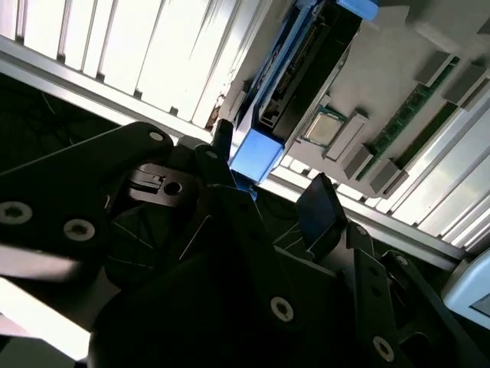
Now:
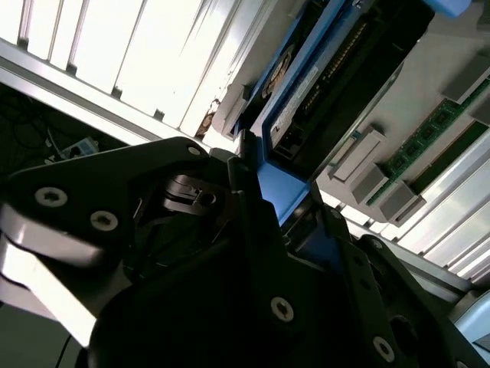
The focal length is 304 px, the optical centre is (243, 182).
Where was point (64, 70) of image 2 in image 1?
[94, 78]
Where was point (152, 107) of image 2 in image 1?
[168, 105]
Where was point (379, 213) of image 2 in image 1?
[369, 188]
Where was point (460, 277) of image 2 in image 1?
[454, 245]
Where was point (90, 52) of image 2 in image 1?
[115, 61]
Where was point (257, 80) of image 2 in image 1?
[255, 75]
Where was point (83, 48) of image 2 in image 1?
[110, 58]
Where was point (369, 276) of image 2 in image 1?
on the gripper
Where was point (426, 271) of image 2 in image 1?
[420, 241]
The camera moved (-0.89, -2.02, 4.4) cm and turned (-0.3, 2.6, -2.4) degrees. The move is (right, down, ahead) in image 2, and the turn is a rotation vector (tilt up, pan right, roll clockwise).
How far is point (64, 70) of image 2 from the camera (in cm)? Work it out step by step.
Same point in image 1: (94, 78)
Lens distortion: small
Without the rotation = (94, 78) rotated by (0.3, -2.6, 2.4) degrees = (81, 67)
Disparity in x = 81 - 64 = 17 px
Pixels from centre = 81 - 243 = -162 px
Depth = (focal length * move right - pixels from centre * move ahead) / disparity = (304 * (-0.89) - (-162) * 4.4) / 17 = (-270.56 - (-712.8)) / 17 = 442.24 / 17 = 26.0 cm
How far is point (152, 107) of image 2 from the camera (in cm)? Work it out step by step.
Same point in image 1: (168, 105)
Lens distortion: small
Without the rotation = (168, 105) rotated by (0.3, -2.6, 2.4) degrees = (156, 99)
Disparity in y = 99 - 107 = -8 px, too small to triangulate
Depth ≈ 26.8 cm
